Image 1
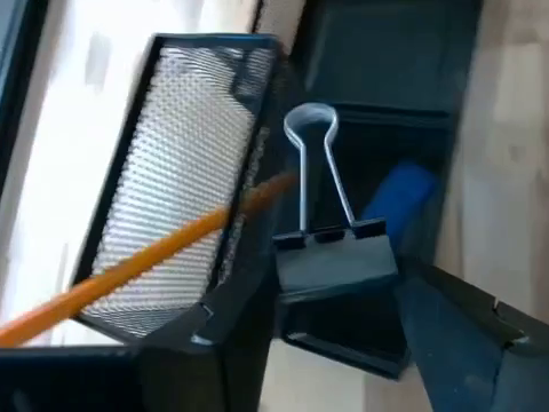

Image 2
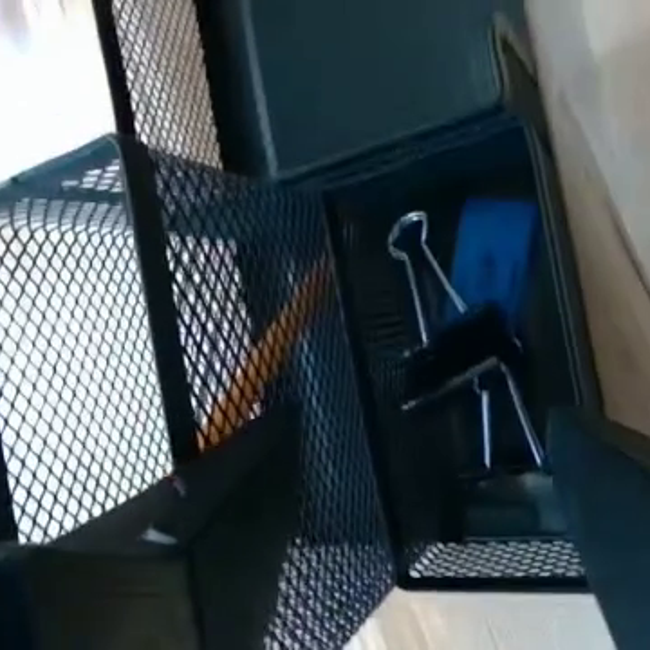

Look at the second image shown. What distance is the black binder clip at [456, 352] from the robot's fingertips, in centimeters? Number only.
5.7
